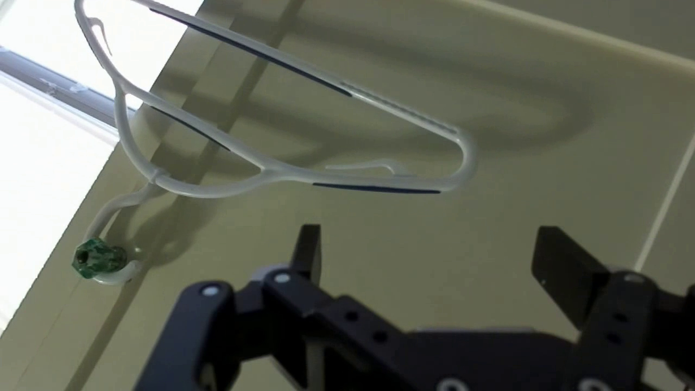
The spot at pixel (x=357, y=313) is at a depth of 9.3 centimetres.
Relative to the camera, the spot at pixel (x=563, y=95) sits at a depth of 27.5 centimetres.
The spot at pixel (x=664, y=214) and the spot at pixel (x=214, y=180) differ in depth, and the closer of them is the spot at pixel (x=664, y=214).
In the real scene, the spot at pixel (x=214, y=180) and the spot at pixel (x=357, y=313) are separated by 25.9 centimetres, point to point.
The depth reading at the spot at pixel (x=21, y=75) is 88.3 centimetres.
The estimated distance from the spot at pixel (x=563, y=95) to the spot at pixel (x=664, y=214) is 9.8 centimetres.
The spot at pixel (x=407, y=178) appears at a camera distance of 25.2 centimetres.
